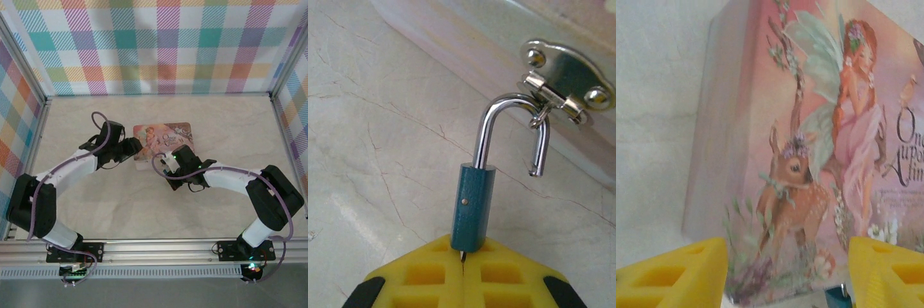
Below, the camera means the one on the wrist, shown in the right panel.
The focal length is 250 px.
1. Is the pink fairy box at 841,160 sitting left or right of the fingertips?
Right, I think.
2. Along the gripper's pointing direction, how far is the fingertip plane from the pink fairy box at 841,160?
Roughly 2.4 in ahead of the tips.
